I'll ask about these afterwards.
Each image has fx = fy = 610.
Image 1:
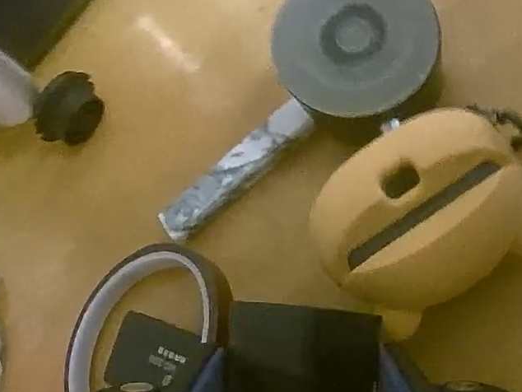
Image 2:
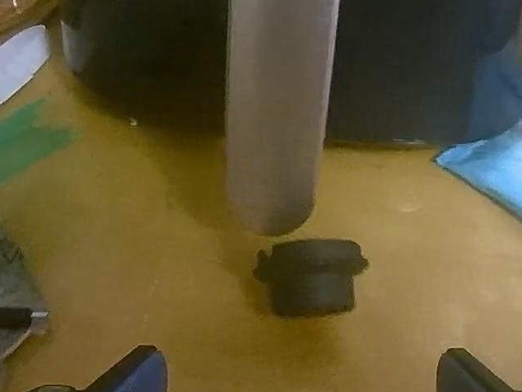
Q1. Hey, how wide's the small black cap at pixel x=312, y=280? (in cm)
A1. 3.4

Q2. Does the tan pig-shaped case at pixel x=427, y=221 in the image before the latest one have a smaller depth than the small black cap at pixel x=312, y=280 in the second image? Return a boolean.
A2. True

